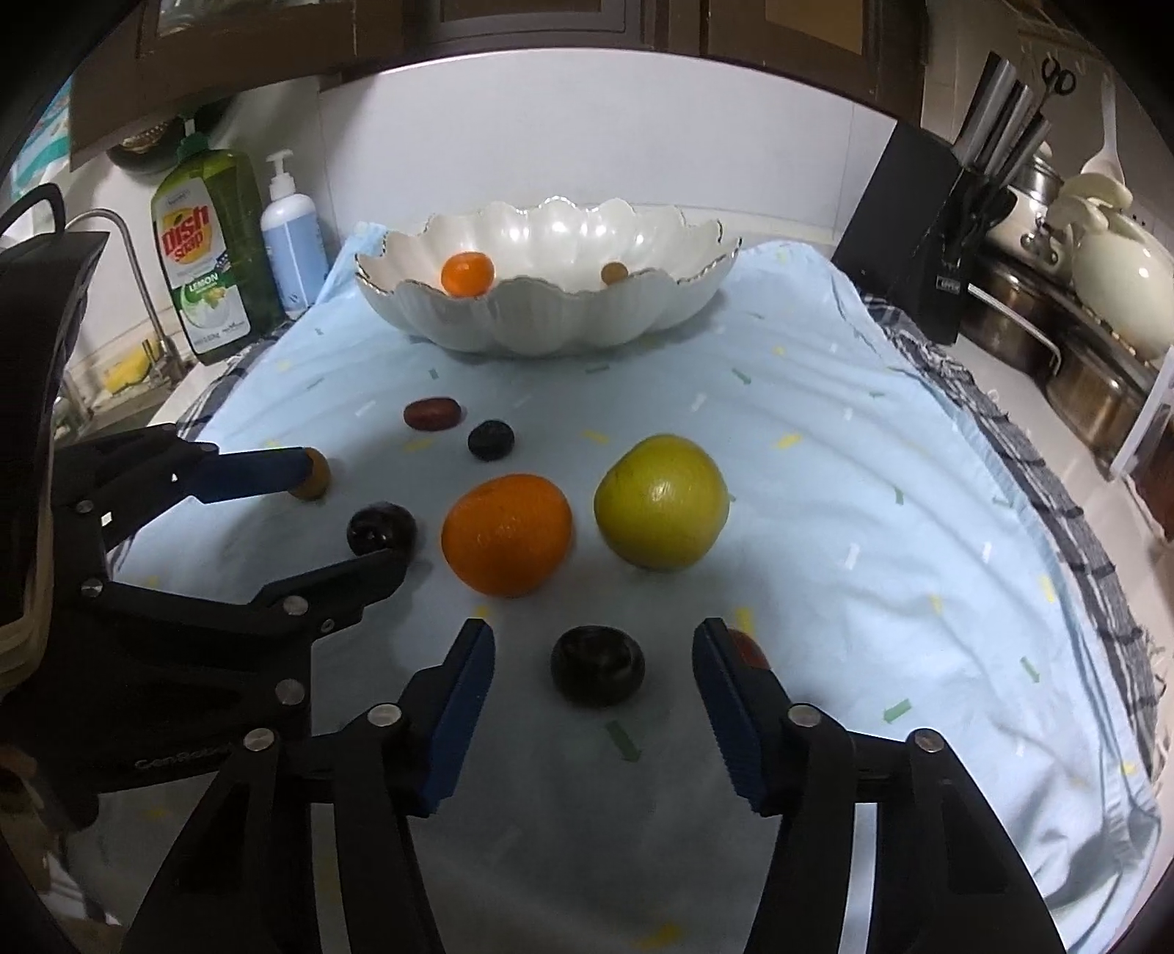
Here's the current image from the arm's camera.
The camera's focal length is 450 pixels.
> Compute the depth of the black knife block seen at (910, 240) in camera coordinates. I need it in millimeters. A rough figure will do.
304 mm
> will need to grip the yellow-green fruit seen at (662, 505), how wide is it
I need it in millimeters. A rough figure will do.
47 mm
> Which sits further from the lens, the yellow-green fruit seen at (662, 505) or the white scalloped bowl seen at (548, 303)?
The white scalloped bowl
